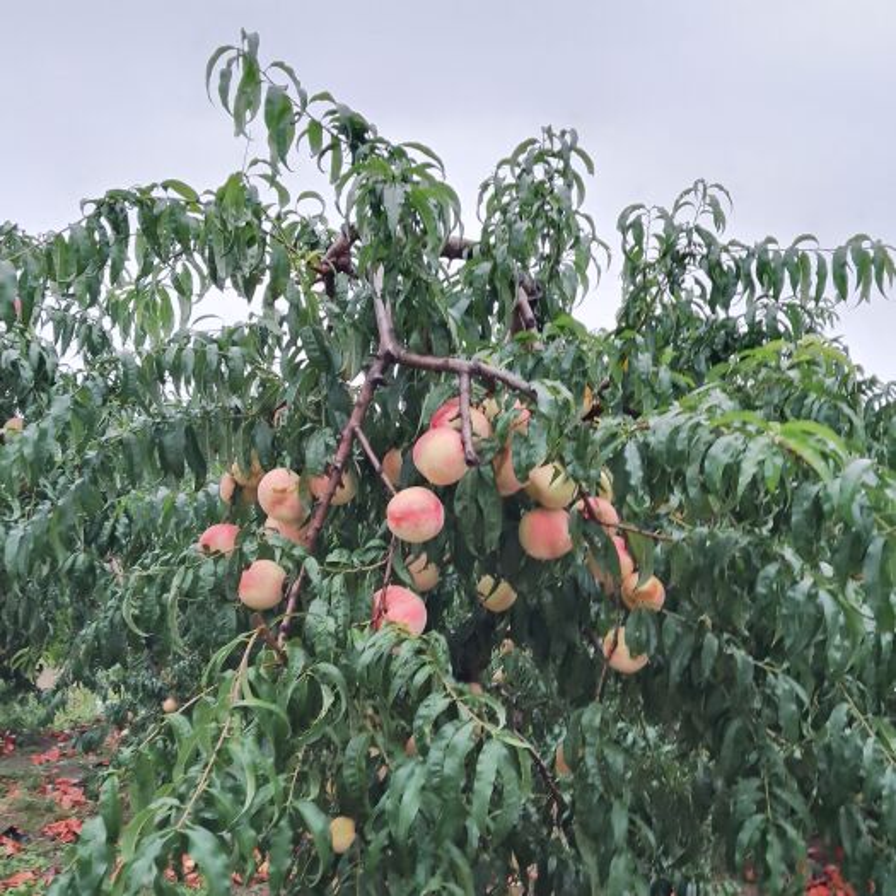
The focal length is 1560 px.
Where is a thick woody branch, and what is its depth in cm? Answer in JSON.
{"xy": [333, 480], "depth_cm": 199.4}
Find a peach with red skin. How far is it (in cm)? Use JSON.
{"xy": [415, 514], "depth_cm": 197.0}
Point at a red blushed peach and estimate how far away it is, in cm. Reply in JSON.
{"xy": [454, 418], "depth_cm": 200.6}
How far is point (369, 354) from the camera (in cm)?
213.1
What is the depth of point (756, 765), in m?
2.192
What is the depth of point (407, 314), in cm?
212.1
